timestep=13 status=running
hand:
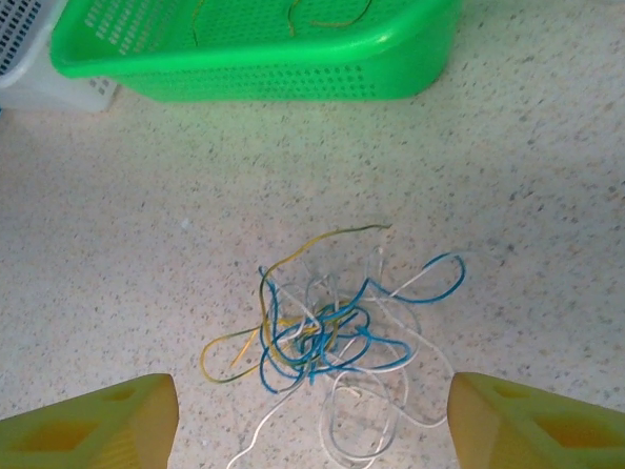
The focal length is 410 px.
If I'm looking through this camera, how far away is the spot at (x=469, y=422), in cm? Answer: 8.2
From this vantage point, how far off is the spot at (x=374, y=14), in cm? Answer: 33.4
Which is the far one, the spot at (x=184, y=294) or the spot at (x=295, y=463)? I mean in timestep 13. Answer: spot at (x=184, y=294)
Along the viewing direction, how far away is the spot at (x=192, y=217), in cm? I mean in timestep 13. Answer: 35.4
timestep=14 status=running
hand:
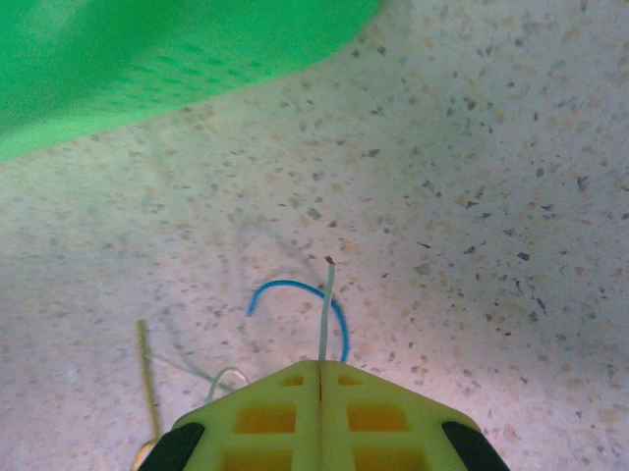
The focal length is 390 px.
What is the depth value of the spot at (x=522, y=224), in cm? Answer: 10.4
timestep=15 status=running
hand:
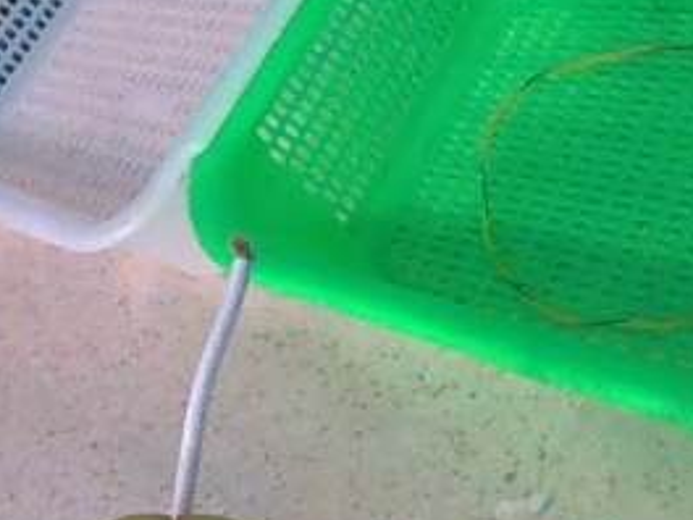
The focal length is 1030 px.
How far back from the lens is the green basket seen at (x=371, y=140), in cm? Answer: 50.4
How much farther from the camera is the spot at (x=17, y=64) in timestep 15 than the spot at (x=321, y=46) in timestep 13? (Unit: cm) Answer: 50.0
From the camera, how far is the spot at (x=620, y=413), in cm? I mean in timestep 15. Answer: 41.4
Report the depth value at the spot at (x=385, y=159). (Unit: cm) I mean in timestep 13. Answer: 28.9
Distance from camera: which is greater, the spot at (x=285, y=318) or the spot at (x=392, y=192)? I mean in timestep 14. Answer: spot at (x=285, y=318)
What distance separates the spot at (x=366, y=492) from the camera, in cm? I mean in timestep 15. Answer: 44.2
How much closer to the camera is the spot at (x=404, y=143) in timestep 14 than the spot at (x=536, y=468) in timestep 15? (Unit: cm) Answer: 30.0
